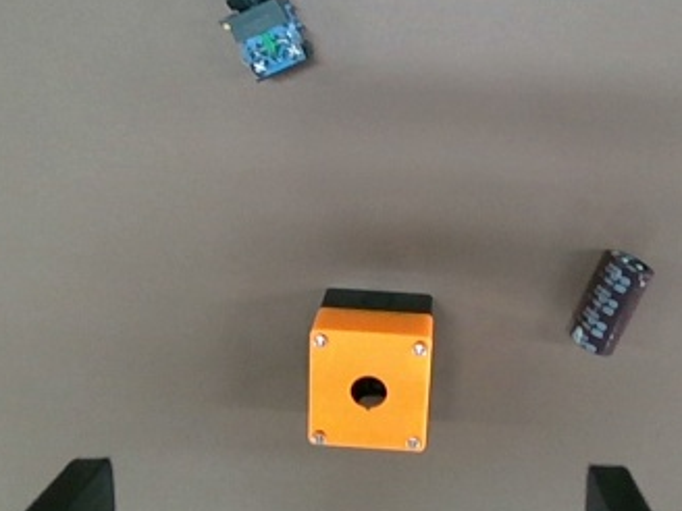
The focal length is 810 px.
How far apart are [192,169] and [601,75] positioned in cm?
26.1

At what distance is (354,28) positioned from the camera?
1.553 ft

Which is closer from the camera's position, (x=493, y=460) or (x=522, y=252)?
(x=522, y=252)

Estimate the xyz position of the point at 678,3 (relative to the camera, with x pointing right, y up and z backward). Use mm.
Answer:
(197, 147, -444)

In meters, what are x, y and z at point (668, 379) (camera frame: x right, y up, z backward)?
(0.220, -0.083, -0.531)

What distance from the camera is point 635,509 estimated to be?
129 millimetres

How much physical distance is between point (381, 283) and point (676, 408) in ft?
0.718

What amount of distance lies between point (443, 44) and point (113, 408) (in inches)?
13.43

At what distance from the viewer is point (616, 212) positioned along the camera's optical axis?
0.494 m

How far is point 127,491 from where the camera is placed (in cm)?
61.4

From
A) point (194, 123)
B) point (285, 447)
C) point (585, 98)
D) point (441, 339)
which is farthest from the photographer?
point (285, 447)

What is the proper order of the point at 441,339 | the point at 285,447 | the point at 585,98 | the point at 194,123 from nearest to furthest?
the point at 585,98
the point at 194,123
the point at 441,339
the point at 285,447

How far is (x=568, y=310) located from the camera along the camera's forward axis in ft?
1.712

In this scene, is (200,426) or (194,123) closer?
(194,123)

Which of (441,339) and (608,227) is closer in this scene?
(608,227)

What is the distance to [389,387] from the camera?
1.600ft

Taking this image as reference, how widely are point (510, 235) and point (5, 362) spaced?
1.180 ft

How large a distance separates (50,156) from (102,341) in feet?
0.432

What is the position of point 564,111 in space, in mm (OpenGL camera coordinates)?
(136, 88, -475)

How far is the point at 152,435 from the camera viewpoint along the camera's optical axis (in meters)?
0.594

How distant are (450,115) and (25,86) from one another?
265 millimetres

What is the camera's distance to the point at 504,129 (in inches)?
19.06

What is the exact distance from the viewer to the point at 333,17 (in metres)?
0.473
